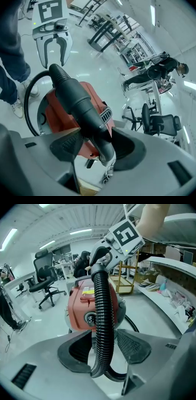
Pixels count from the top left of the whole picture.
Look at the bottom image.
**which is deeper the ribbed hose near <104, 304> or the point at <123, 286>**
The point at <123, 286>.

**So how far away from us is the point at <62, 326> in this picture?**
60.7 cm.

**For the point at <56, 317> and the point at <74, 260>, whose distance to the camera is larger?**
The point at <74, 260>.

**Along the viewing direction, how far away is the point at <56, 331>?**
55.3 cm.

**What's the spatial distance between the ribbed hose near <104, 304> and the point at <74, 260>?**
347.2 cm.

